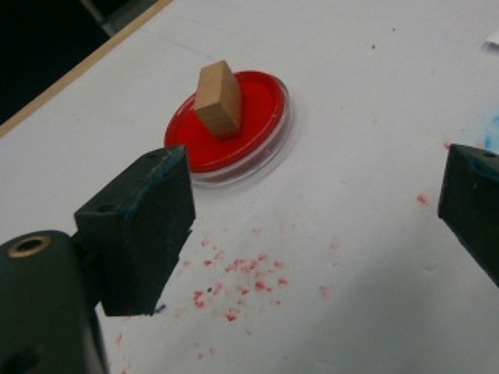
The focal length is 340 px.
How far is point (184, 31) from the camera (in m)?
0.32
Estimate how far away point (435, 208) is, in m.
0.14
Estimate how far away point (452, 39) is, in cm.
18.6
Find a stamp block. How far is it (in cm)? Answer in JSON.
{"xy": [219, 98], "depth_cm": 16.3}
